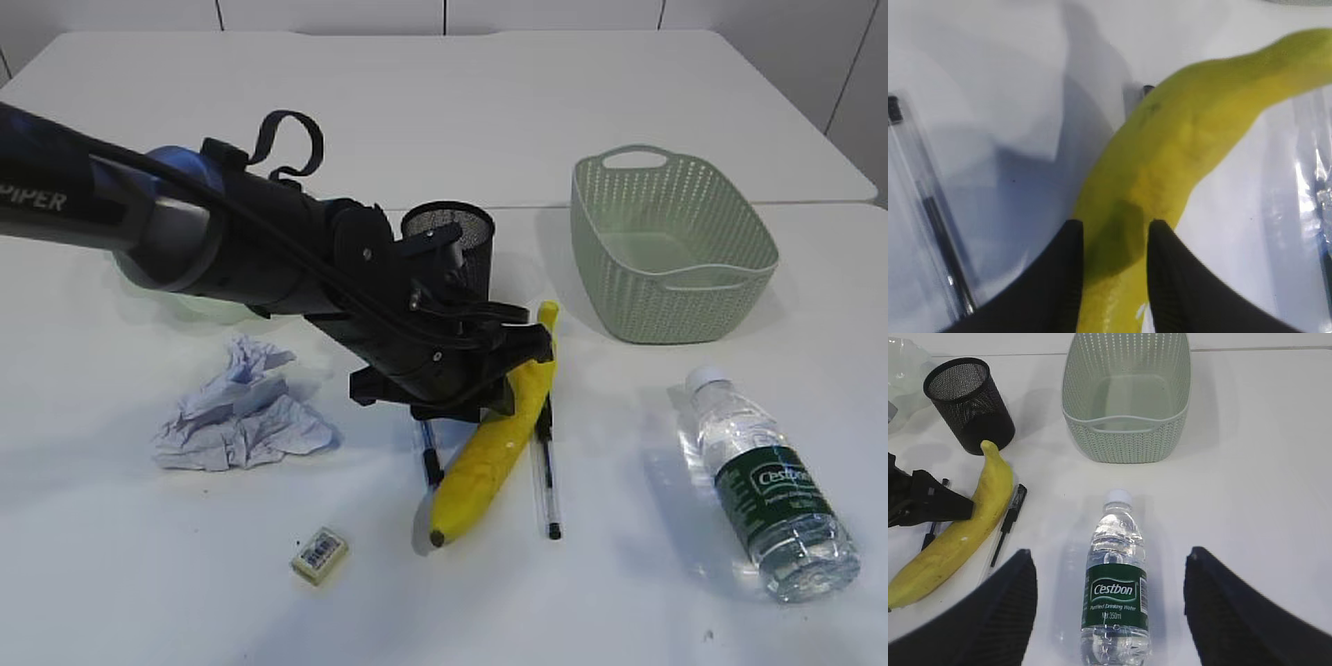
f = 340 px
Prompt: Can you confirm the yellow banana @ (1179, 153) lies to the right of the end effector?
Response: yes

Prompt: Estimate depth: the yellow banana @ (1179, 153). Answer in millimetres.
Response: about 114 mm

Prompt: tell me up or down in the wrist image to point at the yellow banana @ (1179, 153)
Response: up

